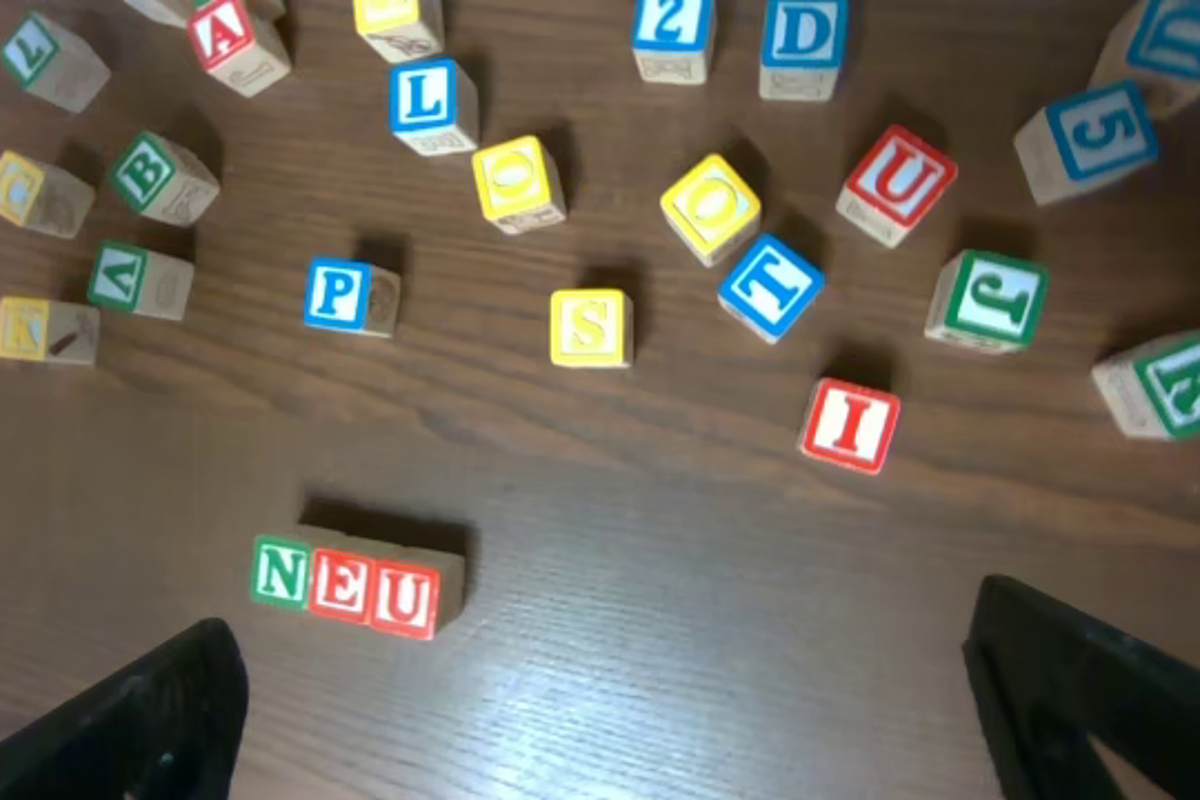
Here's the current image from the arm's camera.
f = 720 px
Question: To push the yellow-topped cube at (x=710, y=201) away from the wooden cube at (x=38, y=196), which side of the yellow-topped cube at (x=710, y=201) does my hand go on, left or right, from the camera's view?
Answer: left

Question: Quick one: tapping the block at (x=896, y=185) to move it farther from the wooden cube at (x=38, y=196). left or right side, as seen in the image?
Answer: left

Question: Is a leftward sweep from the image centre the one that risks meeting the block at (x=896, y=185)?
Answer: no

